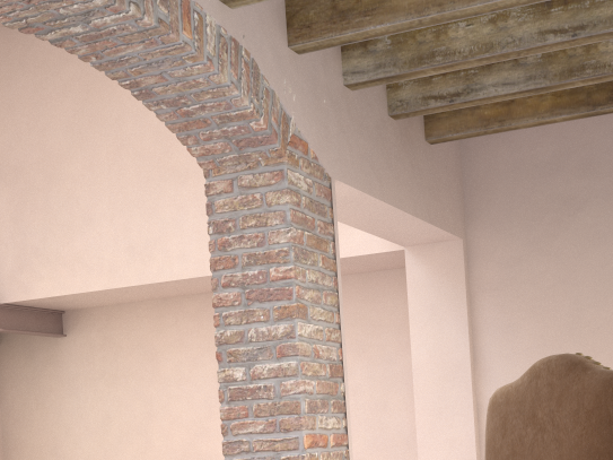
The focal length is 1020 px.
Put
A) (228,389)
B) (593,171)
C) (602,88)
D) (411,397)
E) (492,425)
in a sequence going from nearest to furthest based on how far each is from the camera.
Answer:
(492,425), (228,389), (602,88), (593,171), (411,397)

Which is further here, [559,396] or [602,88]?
[602,88]

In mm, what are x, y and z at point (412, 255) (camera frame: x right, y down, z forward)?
(661, 161, 6476)

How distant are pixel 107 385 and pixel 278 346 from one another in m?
4.40

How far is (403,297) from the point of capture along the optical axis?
23.9 ft

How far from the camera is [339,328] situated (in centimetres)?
461

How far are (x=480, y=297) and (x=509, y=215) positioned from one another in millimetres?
526

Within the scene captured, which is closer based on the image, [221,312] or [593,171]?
[221,312]

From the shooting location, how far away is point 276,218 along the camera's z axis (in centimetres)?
435

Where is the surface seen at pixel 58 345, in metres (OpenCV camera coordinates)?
(-2.02, 0.95, 8.61)

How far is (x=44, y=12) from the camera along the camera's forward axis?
138 inches

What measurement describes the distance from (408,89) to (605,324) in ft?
5.93

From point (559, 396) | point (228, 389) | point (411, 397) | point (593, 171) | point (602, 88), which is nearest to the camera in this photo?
point (559, 396)

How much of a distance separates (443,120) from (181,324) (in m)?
3.10

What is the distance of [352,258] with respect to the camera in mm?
6819

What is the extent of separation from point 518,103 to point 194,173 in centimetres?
256

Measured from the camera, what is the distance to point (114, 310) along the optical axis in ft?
27.5

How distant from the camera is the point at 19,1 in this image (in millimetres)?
3358

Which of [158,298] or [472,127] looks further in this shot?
[158,298]

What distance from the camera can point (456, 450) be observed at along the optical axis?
20.2ft

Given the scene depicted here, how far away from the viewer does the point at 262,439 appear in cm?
423

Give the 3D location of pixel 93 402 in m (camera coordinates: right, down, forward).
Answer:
(-1.72, 1.39, 8.38)

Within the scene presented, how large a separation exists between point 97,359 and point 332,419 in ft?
14.4
